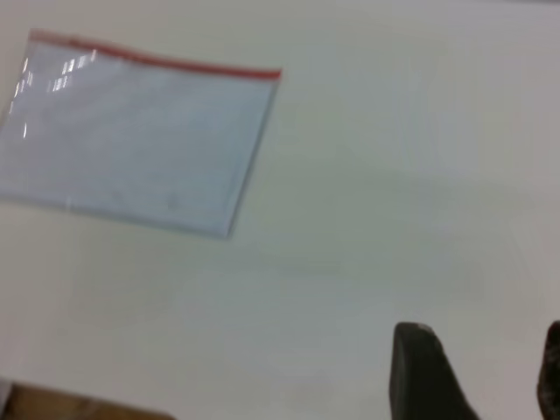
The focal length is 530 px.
please estimate depth for the bag at <140, 131>
Answer in cm. Answer: Around 61.3 cm.
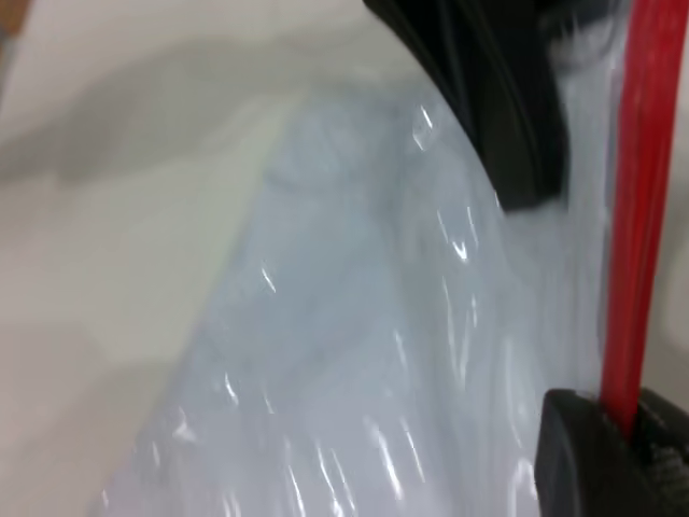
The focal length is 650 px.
please estimate depth for the spot at pixel <686, 326>
Answer in cm. Answer: Around 22.0 cm.
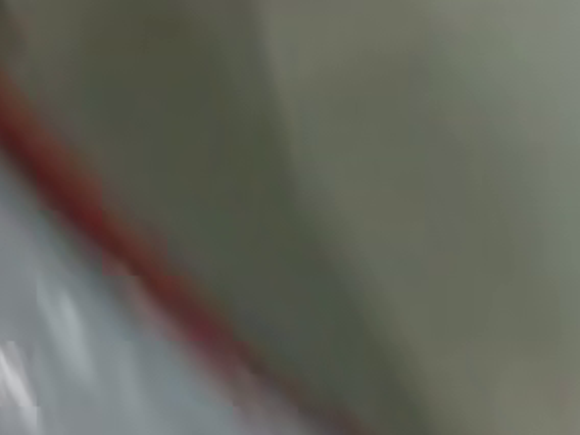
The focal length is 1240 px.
please estimate depth for the spot at pixel <389, 346>
Answer in cm. Answer: Around 29.4 cm.
